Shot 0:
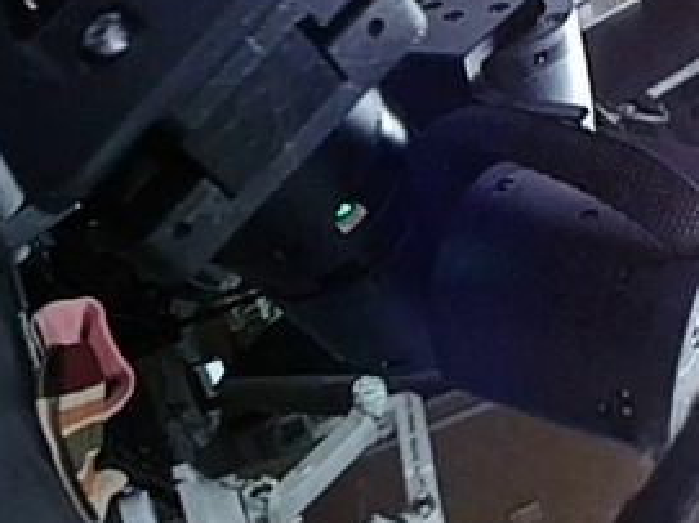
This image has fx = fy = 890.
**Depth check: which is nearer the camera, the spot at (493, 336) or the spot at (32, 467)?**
The spot at (493, 336).

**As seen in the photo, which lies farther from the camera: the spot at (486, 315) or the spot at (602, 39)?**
The spot at (602, 39).

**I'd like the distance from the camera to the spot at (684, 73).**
67.0 cm.

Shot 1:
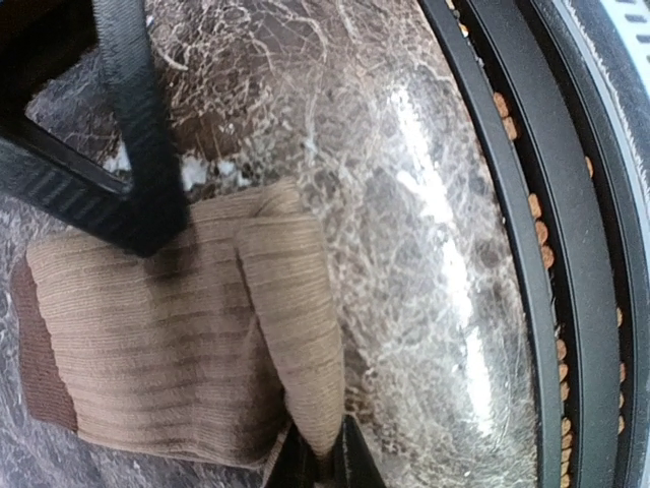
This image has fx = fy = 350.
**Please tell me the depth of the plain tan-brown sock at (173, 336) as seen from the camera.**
9.9 cm.

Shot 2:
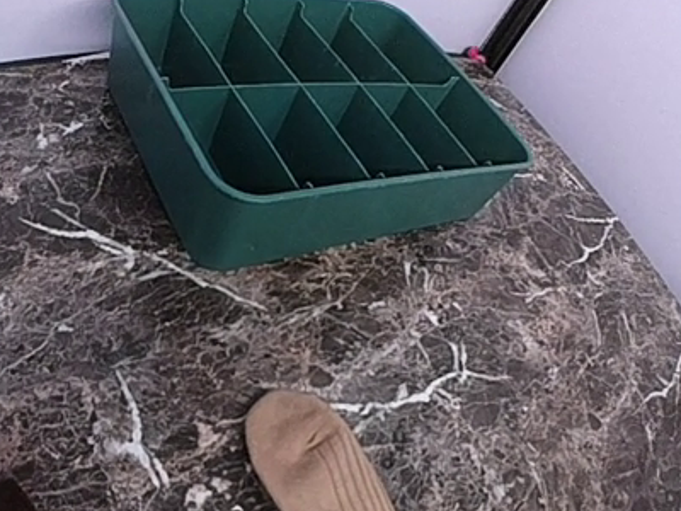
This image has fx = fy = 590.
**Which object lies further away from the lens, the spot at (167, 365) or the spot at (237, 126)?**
The spot at (237, 126).

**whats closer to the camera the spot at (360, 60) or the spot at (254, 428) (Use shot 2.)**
The spot at (254, 428).

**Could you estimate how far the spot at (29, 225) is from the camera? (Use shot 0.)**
36.8 cm.

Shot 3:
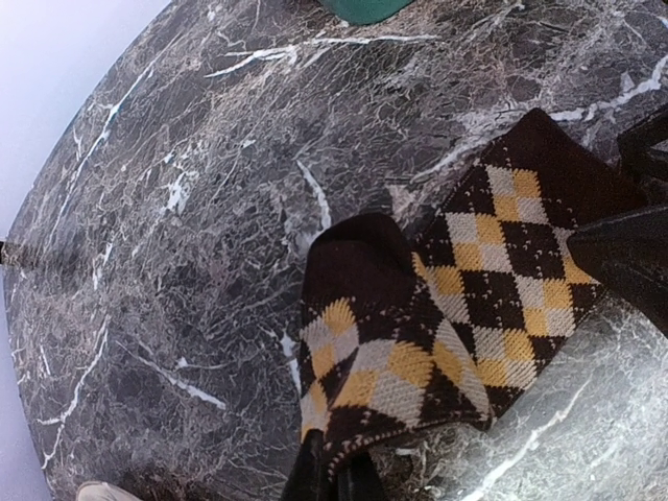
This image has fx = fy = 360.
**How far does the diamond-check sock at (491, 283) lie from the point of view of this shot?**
13.3 cm.

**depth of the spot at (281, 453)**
16.8 cm.

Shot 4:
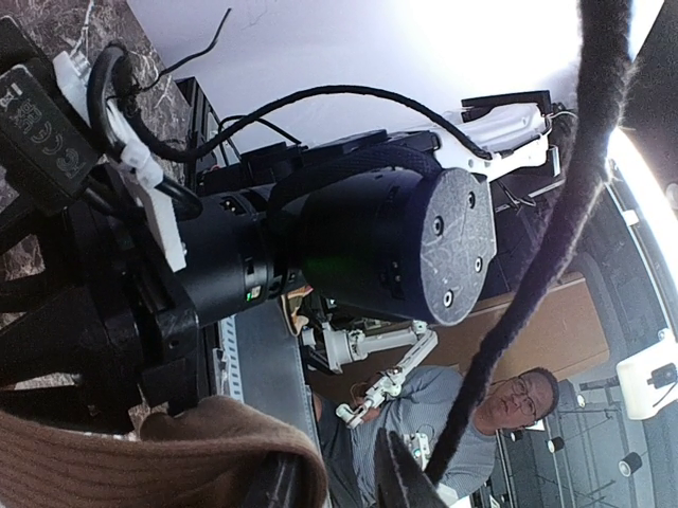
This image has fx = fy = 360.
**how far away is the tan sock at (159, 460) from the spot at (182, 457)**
0.6 cm.

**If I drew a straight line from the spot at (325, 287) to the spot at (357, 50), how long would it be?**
51.1 cm.

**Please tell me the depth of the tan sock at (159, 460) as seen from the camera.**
6.8 cm.

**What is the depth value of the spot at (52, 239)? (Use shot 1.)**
10.2 cm.

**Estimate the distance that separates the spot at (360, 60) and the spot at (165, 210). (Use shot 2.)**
25.4 cm.

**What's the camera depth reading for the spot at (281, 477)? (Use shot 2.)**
30.1 cm.

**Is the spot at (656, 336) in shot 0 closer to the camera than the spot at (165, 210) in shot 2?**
Yes.

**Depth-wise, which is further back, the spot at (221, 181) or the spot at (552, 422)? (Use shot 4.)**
The spot at (552, 422).

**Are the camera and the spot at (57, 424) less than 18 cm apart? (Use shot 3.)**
No.

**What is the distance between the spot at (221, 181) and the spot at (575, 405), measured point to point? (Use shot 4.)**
435.2 cm.

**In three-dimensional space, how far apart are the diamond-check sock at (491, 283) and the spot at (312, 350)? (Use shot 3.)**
7.5 cm.

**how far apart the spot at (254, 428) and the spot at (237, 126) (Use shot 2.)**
20.4 cm.

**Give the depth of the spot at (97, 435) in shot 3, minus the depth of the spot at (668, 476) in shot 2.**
-20.6 cm.

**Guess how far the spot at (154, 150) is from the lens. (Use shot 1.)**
7.3 cm.

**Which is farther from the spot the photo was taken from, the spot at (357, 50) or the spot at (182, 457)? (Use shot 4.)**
The spot at (357, 50).

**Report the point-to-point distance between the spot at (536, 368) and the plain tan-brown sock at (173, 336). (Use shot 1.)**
11.8 cm.

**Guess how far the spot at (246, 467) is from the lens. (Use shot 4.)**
7.4 cm.

